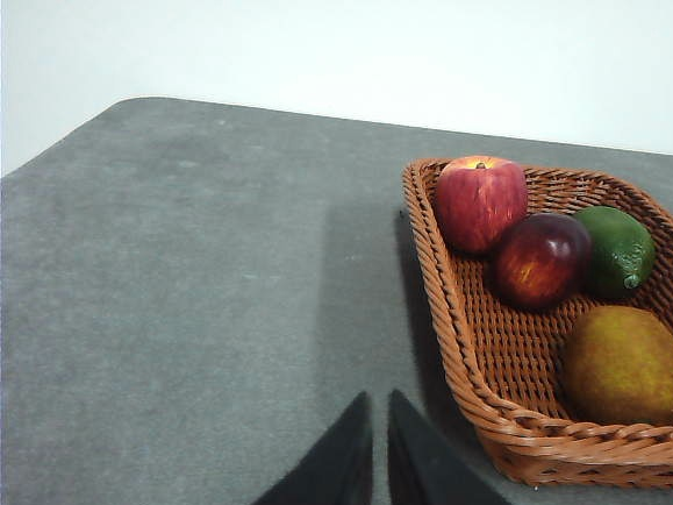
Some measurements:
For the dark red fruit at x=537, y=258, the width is 6 cm.
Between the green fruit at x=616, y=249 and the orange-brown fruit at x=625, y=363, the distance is 12 cm.
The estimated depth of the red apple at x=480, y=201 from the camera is 37 cm.
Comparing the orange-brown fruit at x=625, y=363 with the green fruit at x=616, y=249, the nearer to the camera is the orange-brown fruit.
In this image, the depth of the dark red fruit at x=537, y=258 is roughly 33 cm.
